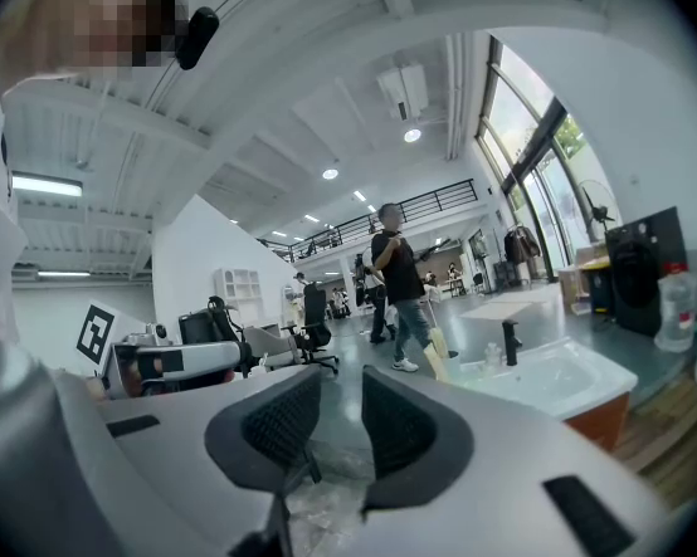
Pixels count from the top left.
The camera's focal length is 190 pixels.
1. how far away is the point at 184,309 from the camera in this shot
91.4 in
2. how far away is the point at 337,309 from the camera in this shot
297.0 in
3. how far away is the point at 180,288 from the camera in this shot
91.9 in
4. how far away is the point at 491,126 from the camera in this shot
124.8 in
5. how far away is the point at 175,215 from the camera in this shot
73.0 in
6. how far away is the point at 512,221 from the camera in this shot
152.2 in
